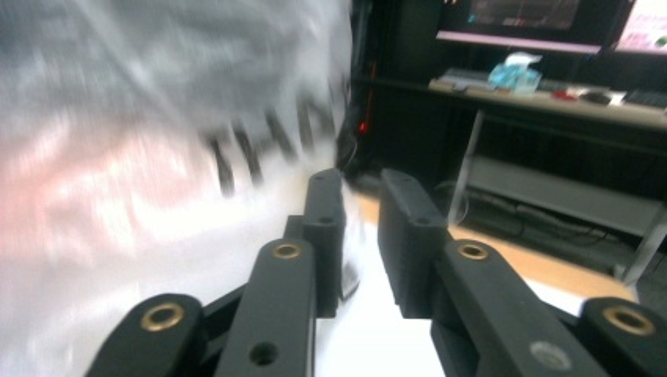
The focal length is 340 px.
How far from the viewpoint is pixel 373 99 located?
197.5 cm

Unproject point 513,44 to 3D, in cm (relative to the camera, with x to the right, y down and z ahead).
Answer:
(71.5, -56.9, 134.4)

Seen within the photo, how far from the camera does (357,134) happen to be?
205.3cm

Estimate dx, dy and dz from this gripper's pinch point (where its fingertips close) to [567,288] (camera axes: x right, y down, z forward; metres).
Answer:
(0.262, 0.109, 0.280)

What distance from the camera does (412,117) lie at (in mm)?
1794

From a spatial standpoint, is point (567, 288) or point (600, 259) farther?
point (600, 259)

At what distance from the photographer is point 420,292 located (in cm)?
7.8

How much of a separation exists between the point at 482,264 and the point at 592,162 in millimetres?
1665

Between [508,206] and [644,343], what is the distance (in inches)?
71.23

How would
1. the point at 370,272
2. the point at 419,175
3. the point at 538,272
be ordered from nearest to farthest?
the point at 370,272
the point at 538,272
the point at 419,175

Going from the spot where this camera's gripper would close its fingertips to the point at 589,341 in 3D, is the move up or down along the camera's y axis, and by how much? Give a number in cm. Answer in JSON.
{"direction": "down", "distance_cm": 1.9}

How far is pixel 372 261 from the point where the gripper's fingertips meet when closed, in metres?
0.277

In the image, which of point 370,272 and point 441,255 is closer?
point 441,255

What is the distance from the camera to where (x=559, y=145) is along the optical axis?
1412 millimetres

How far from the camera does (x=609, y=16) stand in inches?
46.21

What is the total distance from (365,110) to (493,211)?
89.8cm

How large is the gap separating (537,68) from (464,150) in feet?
1.433

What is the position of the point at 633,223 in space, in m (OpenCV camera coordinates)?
(1.193, 0.141, 1.348)

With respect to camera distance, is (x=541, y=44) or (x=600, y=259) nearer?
(x=541, y=44)

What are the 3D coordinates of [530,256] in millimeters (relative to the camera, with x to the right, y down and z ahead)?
(262, 91, 450)

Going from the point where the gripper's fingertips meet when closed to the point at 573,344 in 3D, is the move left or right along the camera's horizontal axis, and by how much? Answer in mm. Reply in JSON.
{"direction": "right", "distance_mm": 25}

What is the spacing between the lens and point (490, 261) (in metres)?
0.067

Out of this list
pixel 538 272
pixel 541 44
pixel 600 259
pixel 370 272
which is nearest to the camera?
pixel 370 272

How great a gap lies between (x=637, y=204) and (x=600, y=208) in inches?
4.59

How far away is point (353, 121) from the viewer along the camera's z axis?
6.686ft

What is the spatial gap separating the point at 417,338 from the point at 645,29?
1413mm

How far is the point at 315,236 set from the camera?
7.7cm
